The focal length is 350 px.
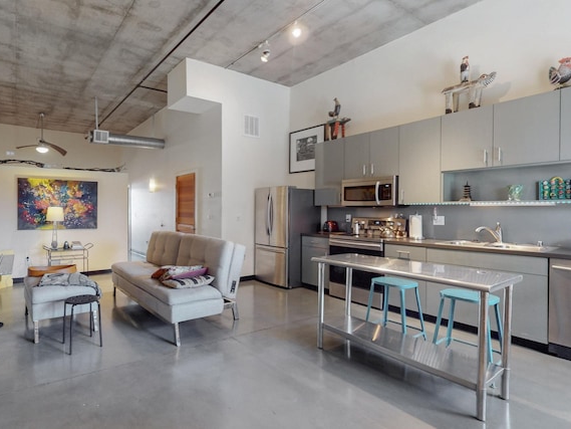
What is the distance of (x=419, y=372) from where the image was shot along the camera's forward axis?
9.26 feet

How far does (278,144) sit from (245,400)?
5005mm

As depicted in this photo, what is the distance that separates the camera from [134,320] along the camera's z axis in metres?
3.98

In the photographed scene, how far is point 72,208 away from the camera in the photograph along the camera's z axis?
672 cm

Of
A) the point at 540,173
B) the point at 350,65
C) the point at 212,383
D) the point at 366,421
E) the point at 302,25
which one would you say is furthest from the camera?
the point at 350,65

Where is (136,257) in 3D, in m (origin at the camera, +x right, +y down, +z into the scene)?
(-4.12, 1.19, 9.47)

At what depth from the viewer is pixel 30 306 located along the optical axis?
11.2 feet

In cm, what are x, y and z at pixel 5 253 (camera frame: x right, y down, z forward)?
(-477, 67, 577)

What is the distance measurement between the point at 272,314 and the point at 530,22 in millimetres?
4329

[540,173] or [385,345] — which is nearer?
[385,345]

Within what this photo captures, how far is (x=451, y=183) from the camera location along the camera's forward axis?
4.29 metres

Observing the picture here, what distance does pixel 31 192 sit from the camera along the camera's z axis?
6.28m

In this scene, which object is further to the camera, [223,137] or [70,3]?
[223,137]

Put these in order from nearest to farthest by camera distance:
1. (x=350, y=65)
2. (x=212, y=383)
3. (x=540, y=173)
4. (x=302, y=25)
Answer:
(x=212, y=383) < (x=540, y=173) < (x=302, y=25) < (x=350, y=65)

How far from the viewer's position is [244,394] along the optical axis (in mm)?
2460

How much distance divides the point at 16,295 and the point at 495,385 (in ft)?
20.0

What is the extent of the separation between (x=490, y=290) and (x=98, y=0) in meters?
4.80

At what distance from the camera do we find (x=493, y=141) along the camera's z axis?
12.1 ft

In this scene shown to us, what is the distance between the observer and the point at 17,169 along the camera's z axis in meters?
6.16

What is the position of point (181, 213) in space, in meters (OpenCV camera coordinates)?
(-2.30, -0.02, 7.57)

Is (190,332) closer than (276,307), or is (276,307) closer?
(190,332)

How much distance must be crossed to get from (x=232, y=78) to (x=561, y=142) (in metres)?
4.79

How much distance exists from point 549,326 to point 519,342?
345 millimetres
